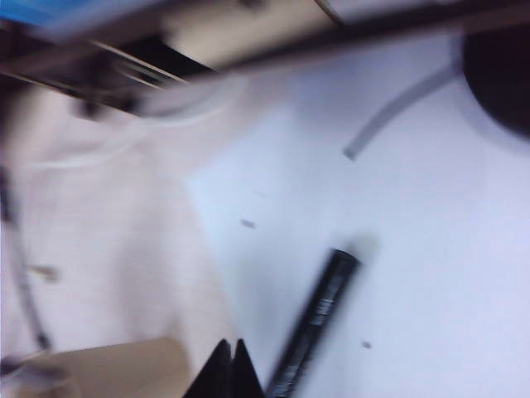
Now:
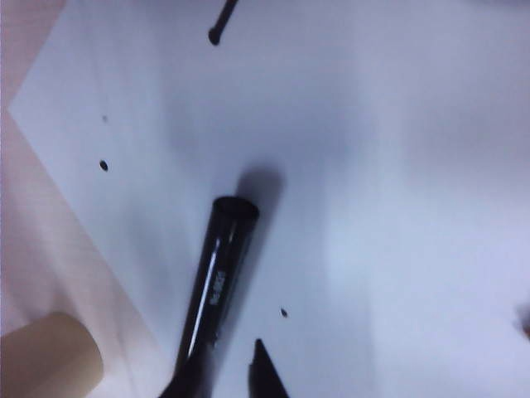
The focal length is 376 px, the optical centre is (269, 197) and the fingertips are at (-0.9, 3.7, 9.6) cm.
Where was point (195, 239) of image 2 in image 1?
[303, 284]
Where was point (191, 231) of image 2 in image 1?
[300, 278]
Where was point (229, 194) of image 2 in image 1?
[339, 249]
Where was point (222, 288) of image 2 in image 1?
[326, 312]
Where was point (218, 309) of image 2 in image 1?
[319, 329]
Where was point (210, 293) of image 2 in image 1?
[315, 315]
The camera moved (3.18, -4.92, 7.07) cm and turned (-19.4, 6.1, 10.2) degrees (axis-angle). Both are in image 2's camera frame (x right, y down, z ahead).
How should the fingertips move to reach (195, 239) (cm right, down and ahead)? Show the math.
In image 1: (303, 284)
Lens distortion: small
Without the rotation = (303, 284) rotated by (19.4, -6.1, -10.2) degrees = (266, 152)
Disparity in y = 152 - 239 = -87 px
Pixels from centre = 152 - 197 = -45 px
Depth = (focal length * move down - pixels from centre * move ahead) / disparity = (376 * (-4.92) - (-45) * 7.07) / (-87) = (-1849.92 - (-318.15)) / (-87) = -1531.77 / (-87) = 17.6 cm
Right of the camera = (x - centre x) * depth / focal length = (195 - 269) * 17.6 / 376 = -3.5 cm
Down from the camera = (y - centre y) * depth / focal length = (239 - 197) * 17.6 / 376 = 2.0 cm
Offset = (right, down, depth) - fingertips = (-3.5, 2.0, 17.6) - (-0.9, 3.7, 9.6) = (-2.6, -1.7, 8.0) cm
Between the fingers? no
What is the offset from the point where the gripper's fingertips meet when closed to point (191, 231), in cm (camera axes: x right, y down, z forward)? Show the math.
In image 1: (300, 278)
Lens distortion: small
Without the rotation = (300, 278) rotated by (19.4, -6.1, -10.2) degrees = (262, 147)
Disparity in y = 147 - 231 = -84 px
Pixels from centre = 147 - 197 = -50 px
Depth = (focal length * move down - pixels from centre * move ahead) / disparity = (376 * (-4.92) - (-50) * 7.07) / (-84) = (-1849.92 - (-353.5)) / (-84) = -1496.42 / (-84) = 17.8 cm
Right of the camera = (x - centre x) * depth / focal length = (191 - 269) * 17.8 / 376 = -3.7 cm
Down from the camera = (y - centre y) * depth / focal length = (231 - 197) * 17.8 / 376 = 1.6 cm
Offset = (right, down, depth) - fingertips = (-3.7, 1.6, 17.8) - (-0.9, 3.7, 9.6) = (-2.8, -2.1, 8.2) cm
Between the fingers? no
